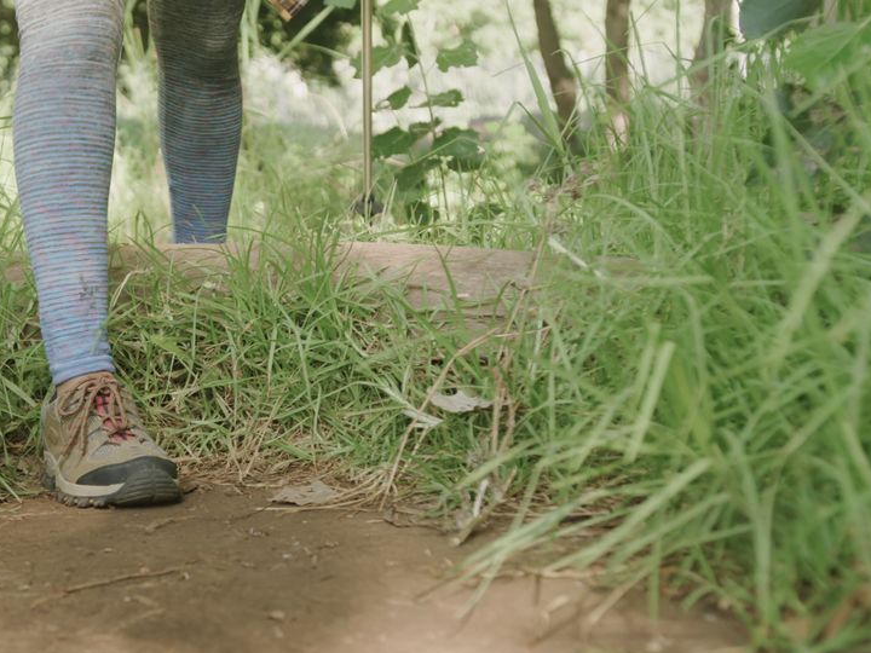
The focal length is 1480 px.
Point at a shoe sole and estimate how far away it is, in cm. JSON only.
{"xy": [116, 492], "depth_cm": 184.8}
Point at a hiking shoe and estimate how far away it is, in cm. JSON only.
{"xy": [103, 448], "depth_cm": 188.4}
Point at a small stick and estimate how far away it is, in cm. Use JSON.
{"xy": [120, 579], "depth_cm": 156.3}
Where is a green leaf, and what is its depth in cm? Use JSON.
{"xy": [834, 51], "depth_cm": 150.3}
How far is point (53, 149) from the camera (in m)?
1.886
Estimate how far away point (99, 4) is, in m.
1.892
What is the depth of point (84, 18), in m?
1.880
